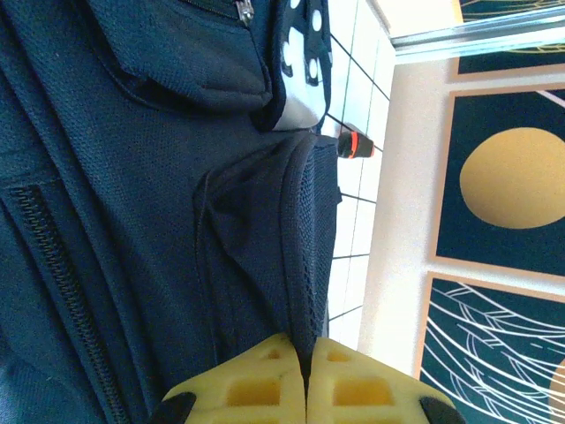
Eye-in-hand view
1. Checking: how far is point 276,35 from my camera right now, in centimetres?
I'd estimate 22.8 centimetres.
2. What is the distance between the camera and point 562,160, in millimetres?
Around 576 millimetres.
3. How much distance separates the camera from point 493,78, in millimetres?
Maybe 626 millimetres.
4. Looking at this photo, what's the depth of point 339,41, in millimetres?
It's roughly 489 millimetres from the lens.
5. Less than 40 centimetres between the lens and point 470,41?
no
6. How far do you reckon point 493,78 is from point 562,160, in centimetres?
Roughly 18.4 centimetres.
